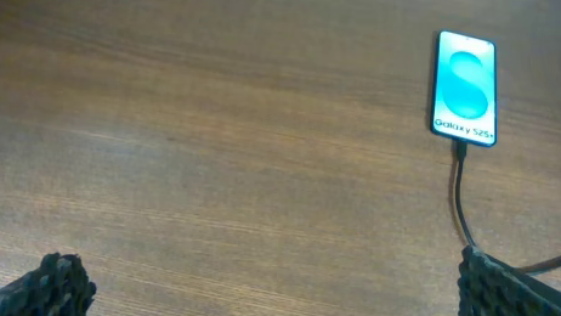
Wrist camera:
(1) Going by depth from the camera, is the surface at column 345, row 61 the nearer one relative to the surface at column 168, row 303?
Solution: no
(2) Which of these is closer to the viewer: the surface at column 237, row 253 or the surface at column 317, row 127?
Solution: the surface at column 237, row 253
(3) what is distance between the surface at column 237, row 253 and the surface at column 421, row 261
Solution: 18.2cm
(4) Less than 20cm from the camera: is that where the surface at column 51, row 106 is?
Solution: no
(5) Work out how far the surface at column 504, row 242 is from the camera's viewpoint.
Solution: 41.3cm
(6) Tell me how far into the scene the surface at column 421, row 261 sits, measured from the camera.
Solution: 39.6cm
